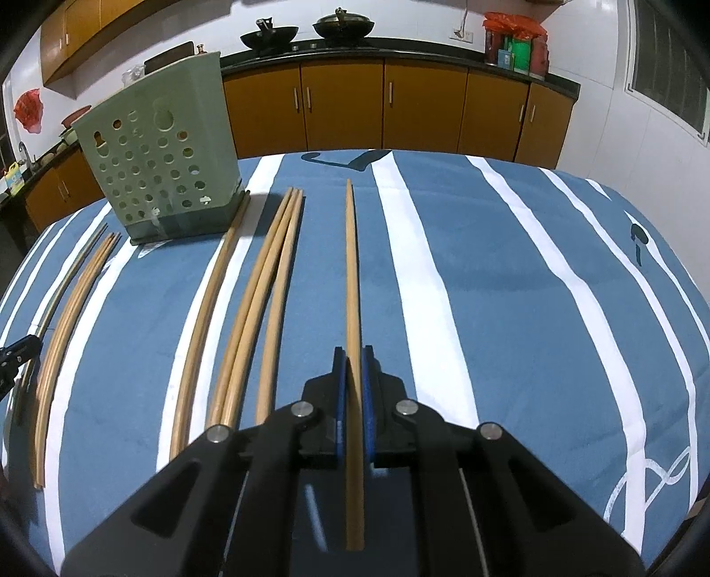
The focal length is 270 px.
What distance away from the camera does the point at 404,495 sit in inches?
3.47

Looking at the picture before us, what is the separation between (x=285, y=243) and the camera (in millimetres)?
181

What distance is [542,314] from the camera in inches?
5.74

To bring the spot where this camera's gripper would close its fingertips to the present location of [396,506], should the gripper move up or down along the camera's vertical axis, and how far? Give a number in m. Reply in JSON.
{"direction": "down", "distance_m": 0.053}

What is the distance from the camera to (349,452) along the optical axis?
3.90 inches

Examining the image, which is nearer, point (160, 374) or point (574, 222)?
point (160, 374)

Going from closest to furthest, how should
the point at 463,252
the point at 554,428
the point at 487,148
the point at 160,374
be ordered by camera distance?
the point at 554,428, the point at 160,374, the point at 463,252, the point at 487,148

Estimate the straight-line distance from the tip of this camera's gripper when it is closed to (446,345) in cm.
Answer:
4.9

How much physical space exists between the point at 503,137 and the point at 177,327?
164.5cm

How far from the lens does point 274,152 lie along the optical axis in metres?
1.24

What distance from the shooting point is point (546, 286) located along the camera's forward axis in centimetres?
16.2

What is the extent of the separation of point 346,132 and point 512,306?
130.4 cm

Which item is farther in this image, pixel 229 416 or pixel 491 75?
pixel 491 75

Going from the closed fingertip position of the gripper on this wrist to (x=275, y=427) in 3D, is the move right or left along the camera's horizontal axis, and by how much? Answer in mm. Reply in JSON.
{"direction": "left", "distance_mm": 23}

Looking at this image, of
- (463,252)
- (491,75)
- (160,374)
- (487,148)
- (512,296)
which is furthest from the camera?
(487,148)

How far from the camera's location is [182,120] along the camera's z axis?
0.13 meters

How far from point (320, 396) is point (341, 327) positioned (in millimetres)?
62

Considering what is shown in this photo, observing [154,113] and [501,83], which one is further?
[501,83]

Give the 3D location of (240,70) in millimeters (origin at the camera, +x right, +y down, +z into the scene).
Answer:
(-514, -1003, 864)

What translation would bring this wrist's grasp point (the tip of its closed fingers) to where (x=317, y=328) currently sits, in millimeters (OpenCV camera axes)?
(-20, -16, 16)

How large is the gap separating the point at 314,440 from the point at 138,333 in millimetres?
153

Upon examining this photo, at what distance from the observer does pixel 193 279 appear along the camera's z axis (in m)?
0.17

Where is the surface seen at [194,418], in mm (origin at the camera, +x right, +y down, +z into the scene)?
(-80, 65, 108)

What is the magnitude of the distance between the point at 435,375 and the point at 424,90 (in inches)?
53.58

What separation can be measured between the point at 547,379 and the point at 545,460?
0.153 feet

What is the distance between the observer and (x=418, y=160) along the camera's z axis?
0.946 feet

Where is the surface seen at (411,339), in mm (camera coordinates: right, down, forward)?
(30, 26, 139)
